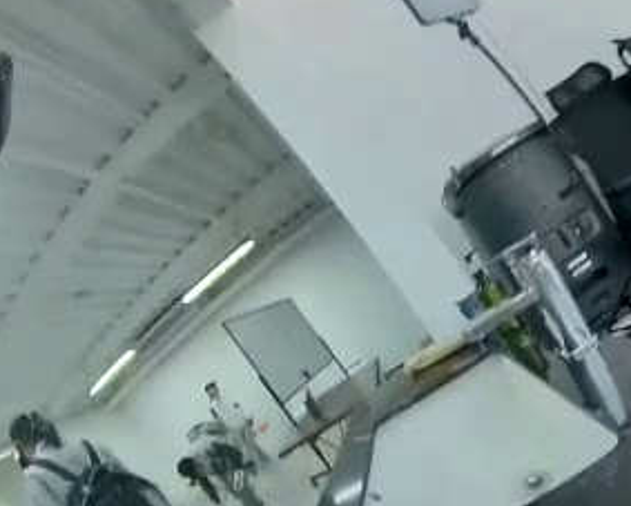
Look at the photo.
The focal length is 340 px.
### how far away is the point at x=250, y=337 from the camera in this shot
303.7cm

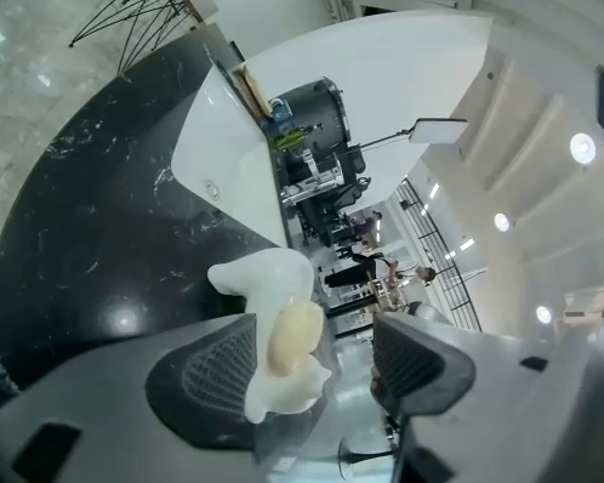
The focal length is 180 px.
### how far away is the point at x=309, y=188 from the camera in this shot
52.5cm

